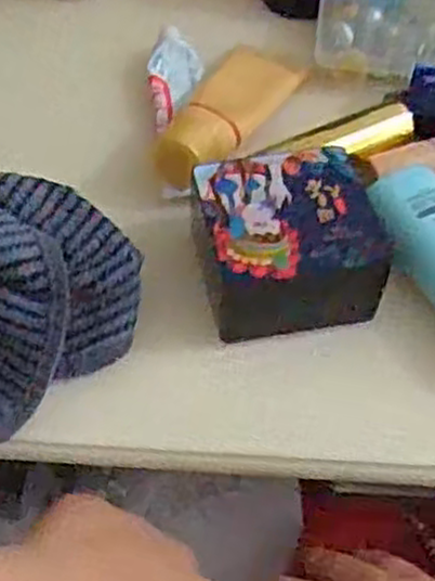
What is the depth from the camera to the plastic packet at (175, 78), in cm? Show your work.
Edge pixels: (201, 59), (155, 127)
True span across the line of sight ≈ 4.4 cm
Span in pixels = √((201 − 155)² + (127 − 59)²) = 82 px
Focal length ≈ 820 px
Depth = focal length × true span / span in pixels = 820 × 4.4 / 82 = 44.0 cm
